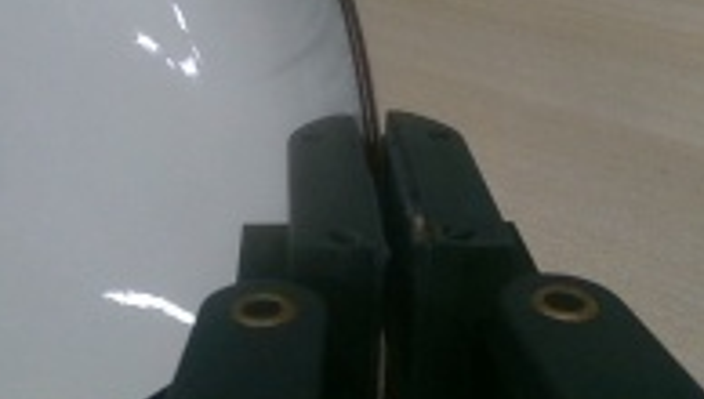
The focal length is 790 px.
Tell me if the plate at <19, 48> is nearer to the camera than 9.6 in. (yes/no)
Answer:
yes
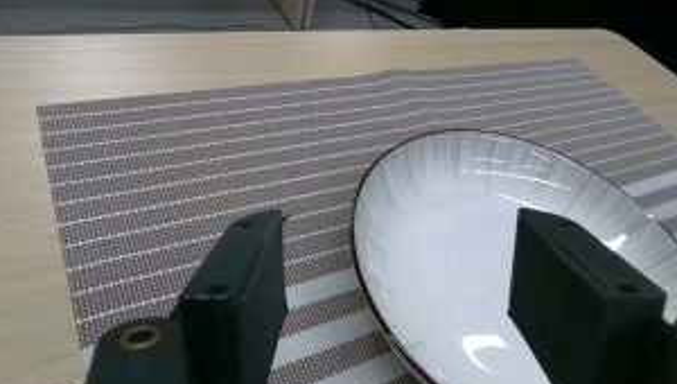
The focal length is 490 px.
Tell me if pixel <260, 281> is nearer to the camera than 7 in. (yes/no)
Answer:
yes
